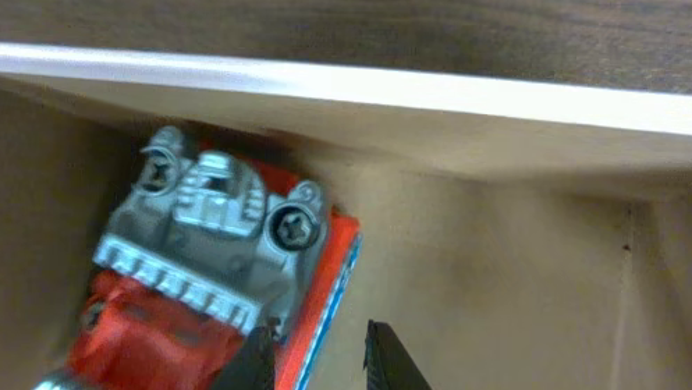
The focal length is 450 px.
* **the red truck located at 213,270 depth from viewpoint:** 11.2 cm
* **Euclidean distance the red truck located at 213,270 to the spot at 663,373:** 14.3 cm
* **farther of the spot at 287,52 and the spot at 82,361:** the spot at 287,52
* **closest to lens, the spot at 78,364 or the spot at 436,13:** the spot at 78,364
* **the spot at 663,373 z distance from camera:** 15.2 cm
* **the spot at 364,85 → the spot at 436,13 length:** 11.6 cm
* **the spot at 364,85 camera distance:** 7.3 cm
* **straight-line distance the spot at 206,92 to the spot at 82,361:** 7.2 cm
